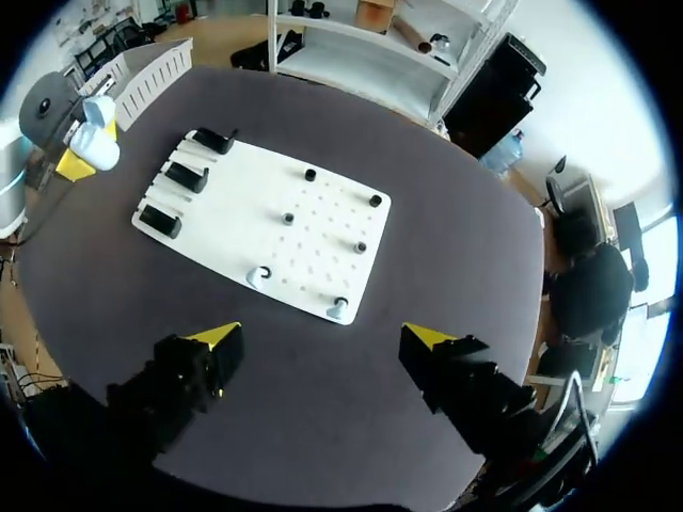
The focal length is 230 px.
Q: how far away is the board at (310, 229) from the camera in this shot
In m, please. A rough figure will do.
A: about 0.24 metres
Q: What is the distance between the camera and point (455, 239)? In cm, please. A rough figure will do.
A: about 28 centimetres
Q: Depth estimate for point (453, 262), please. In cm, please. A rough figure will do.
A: about 27 centimetres
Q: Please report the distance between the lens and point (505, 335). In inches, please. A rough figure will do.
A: about 10 inches
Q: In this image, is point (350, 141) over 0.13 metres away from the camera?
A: yep
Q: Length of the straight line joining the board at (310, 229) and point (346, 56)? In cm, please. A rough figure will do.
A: about 181 centimetres
